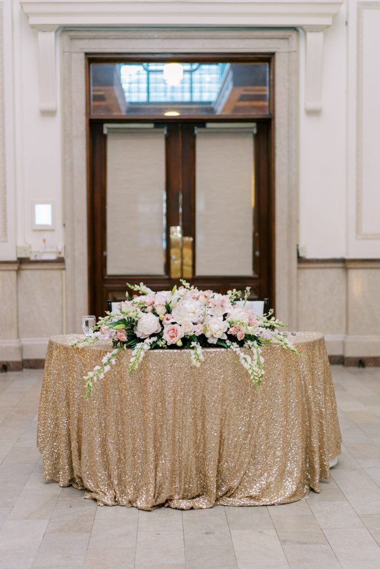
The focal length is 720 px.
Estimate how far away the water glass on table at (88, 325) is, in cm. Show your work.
Edges: (88, 315), (88, 335)
Actual size ~ 10.9 cm
Size in pixels = 335 - 315 = 20 px
Depth = focal length * actual size / size in pixels = 720 * 10.9 / 20 = 392.4 cm
